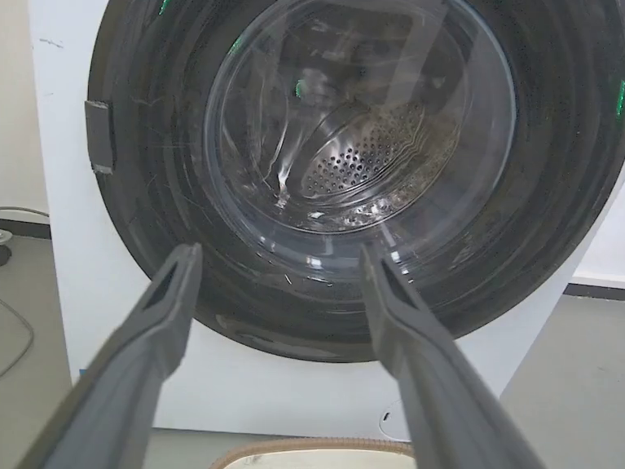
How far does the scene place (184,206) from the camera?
39.4 cm

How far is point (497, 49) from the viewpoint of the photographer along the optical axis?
379 mm

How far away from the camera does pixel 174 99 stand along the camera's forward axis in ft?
1.148

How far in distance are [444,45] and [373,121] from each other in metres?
0.101

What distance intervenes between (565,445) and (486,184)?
0.586m

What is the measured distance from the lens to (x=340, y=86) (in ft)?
1.365

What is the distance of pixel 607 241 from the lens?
3.726 ft

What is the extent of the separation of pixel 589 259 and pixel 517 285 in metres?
0.908

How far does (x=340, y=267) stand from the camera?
0.488m

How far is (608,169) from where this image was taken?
38.4 cm

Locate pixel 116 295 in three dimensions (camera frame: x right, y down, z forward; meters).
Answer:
(-0.231, 0.072, 0.456)

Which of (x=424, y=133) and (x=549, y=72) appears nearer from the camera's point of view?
(x=549, y=72)

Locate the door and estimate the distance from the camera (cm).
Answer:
(569, 151), 38.6 cm

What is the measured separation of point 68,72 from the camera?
0.337m

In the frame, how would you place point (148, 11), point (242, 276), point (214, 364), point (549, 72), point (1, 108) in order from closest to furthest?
point (148, 11) → point (549, 72) → point (242, 276) → point (214, 364) → point (1, 108)

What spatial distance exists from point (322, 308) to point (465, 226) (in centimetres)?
18.8

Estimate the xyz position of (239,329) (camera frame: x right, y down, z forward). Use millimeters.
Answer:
(-83, 107, 449)

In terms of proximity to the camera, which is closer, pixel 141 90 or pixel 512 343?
pixel 141 90
